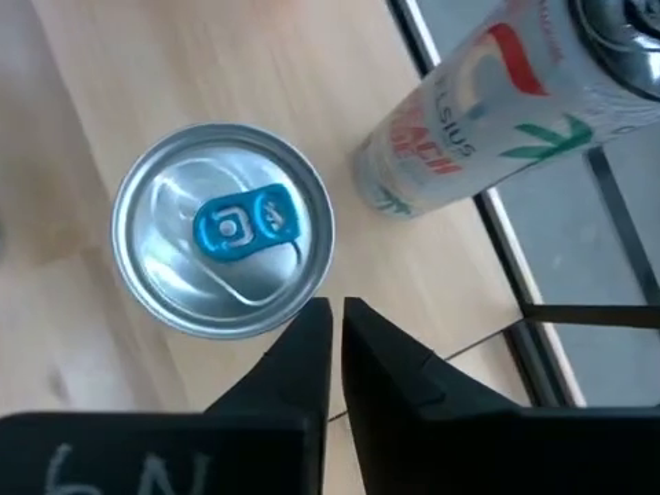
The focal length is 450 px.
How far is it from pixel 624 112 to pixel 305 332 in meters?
0.105

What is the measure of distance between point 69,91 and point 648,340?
5.575 feet

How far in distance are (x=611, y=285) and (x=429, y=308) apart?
1419 mm

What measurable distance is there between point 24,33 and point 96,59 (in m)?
0.077

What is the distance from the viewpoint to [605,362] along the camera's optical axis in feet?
4.547

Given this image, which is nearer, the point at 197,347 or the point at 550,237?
the point at 197,347

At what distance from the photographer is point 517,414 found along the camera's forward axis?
0.037m

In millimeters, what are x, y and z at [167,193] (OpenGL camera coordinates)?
(-38, 13, -101)

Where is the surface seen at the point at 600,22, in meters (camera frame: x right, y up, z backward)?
(0.069, 0.058, -0.118)

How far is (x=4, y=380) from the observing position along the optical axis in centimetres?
23.3

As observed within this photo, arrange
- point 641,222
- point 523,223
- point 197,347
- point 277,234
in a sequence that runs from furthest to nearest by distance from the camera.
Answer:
point 641,222, point 523,223, point 197,347, point 277,234

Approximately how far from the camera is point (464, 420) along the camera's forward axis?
0.151 ft

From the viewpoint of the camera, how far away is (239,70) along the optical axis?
0.247 metres

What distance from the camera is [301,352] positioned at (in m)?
0.075

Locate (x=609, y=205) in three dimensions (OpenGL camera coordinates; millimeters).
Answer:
(885, 133, -1467)

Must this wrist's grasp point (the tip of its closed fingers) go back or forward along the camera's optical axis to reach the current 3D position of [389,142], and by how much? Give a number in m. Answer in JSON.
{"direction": "forward", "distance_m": 0.100}

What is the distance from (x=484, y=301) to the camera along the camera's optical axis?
0.894 feet

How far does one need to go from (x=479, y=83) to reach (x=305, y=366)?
0.381 ft

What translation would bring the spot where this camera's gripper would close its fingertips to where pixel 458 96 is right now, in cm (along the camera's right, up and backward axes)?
(4.1, 6.9, -4.7)

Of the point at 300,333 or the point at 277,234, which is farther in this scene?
the point at 277,234

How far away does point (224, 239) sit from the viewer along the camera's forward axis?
0.336 ft

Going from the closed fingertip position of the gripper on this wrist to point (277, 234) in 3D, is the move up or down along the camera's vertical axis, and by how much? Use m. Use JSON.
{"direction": "up", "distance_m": 0.020}

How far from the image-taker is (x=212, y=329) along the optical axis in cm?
10.3

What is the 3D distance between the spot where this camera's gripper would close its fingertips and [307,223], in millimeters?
25

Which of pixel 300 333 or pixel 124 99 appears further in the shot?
pixel 124 99

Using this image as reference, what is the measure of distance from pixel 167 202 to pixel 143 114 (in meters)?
0.154

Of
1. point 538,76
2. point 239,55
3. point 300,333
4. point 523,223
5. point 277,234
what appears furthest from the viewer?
point 523,223
